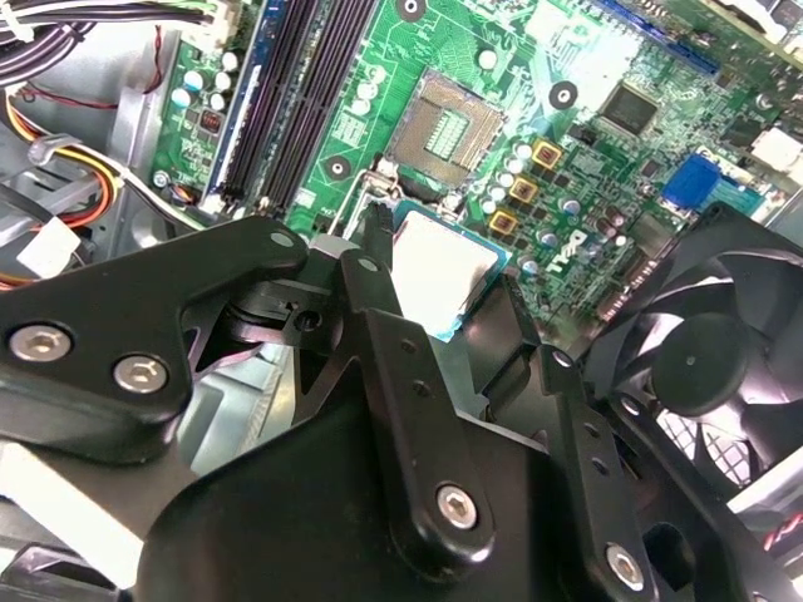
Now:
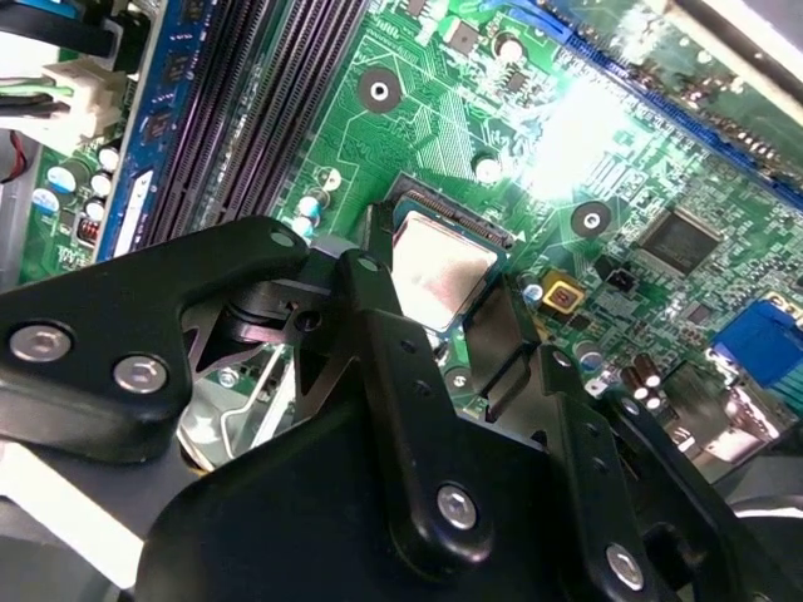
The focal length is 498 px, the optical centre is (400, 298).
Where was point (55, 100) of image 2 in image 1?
[205, 14]
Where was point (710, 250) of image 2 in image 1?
[652, 114]
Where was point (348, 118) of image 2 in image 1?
[389, 27]
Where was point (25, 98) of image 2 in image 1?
[188, 10]
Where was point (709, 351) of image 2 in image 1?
[660, 200]
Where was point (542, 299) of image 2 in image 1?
[532, 158]
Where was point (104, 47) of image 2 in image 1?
out of view
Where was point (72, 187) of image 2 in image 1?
[199, 87]
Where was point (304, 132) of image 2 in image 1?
[359, 40]
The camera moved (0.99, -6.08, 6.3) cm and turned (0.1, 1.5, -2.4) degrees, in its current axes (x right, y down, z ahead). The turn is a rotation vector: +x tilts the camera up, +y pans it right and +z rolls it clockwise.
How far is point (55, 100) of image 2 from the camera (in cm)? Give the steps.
Match in image 1: (205, 14)
Lens distortion: small
Corrected for the turn = (205, 14) rotated by (-0.1, -1.5, 2.4) degrees = (202, 4)
Shift in x = 202 - 55 = 147 px
Pixels from centre = 202 - 400 = -198 px
Depth = (focal length × move right - pixels from centre × move ahead) / shift = (498 × 0.99 - (-198) × 6.3) / 147 = (493.02 - (-1247.4)) / 147 = 1740.42 / 147 = 11.8 cm
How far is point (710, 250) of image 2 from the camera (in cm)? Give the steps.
Match in image 1: (652, 114)
Lens distortion: small
Corrected for the turn = (652, 114) rotated by (-0.1, -1.5, 2.4) degrees = (643, 128)
Shift in y = 128 - 250 = -122 px
Pixels from centre = 128 - 298 = -170 px
Depth = (focal length × move down - pixels from centre × move ahead) / shift = (498 × (-6.08) - (-170) × 6.3) / (-122) = (-3027.84 - (-1071)) / (-122) = -1956.84 / (-122) = 16.0 cm
